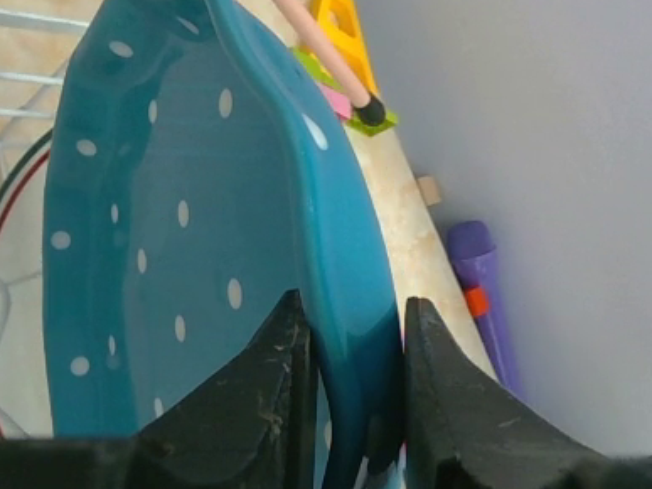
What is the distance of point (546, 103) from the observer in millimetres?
665

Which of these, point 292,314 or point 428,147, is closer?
point 292,314

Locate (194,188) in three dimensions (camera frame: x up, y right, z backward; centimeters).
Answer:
(1.5, -3.6, -20.0)

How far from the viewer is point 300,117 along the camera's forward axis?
0.133m

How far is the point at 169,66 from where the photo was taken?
0.677 feet

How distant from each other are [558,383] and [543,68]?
1.049 feet

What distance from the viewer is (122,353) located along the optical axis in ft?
0.796

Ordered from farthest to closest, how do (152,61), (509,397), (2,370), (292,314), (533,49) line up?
(533,49), (2,370), (152,61), (292,314), (509,397)

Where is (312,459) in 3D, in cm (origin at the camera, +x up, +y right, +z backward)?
(-3.6, -0.2, -12.3)

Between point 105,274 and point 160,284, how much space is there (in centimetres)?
3.2

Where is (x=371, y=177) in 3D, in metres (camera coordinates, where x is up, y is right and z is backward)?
(0.059, 0.040, -0.637)

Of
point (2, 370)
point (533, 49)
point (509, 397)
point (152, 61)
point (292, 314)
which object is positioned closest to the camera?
point (509, 397)

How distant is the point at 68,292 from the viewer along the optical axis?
246mm

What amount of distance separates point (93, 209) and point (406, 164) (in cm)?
48.1

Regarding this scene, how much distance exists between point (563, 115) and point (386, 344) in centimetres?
58.4

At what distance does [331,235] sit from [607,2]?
1.890 ft

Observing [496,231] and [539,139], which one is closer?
[539,139]

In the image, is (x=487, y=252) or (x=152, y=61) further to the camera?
(x=487, y=252)

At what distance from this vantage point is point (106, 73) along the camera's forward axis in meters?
0.219

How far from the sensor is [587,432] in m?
0.741

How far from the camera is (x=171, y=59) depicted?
0.204m

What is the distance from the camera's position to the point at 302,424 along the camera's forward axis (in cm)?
11.4

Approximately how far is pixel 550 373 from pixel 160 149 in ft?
2.042
